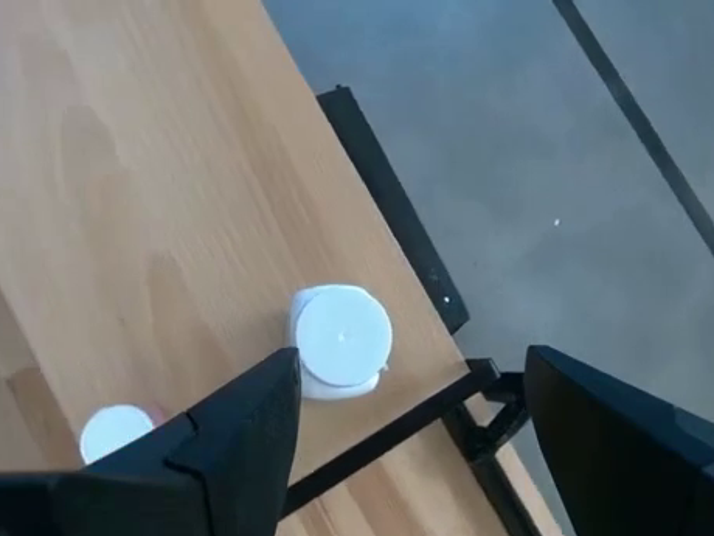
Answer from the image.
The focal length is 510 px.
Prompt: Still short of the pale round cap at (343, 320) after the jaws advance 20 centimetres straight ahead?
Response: No.

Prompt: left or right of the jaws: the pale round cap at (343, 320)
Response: My answer: left.

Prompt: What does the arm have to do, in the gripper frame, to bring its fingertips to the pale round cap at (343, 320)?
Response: Move the gripper 2.3 centimetres left, 2.9 centimetres down and 8.6 centimetres forward.

